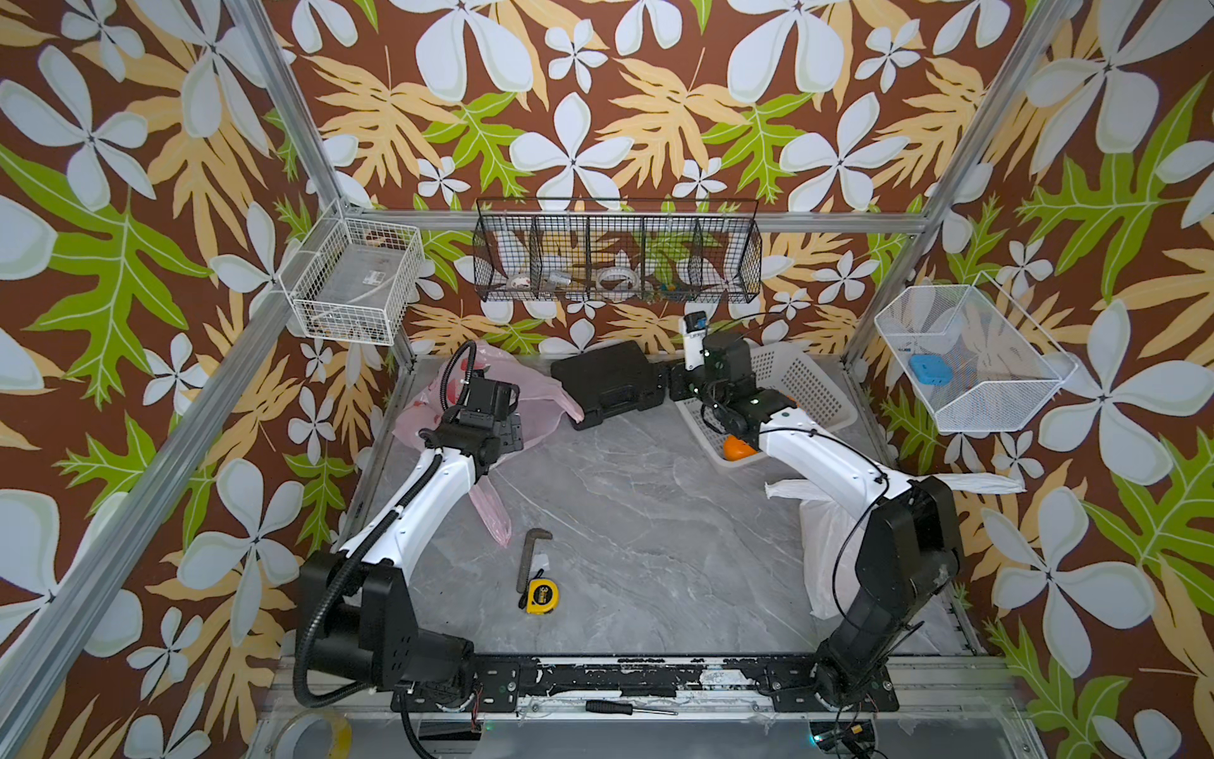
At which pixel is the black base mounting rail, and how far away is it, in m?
(791, 682), 0.758 m
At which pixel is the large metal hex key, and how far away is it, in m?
(532, 535), 0.914 m
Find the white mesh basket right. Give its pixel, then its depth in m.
(975, 365), 0.834 m
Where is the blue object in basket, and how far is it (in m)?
(930, 369), 0.842 m
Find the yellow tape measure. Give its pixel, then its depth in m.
(543, 598), 0.823 m
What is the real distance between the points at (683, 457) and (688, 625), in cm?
35.3
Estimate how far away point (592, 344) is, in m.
1.248
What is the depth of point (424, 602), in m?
0.845
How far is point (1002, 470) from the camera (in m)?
0.773
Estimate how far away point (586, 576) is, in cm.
87.4
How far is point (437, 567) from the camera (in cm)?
88.7
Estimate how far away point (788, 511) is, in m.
0.956
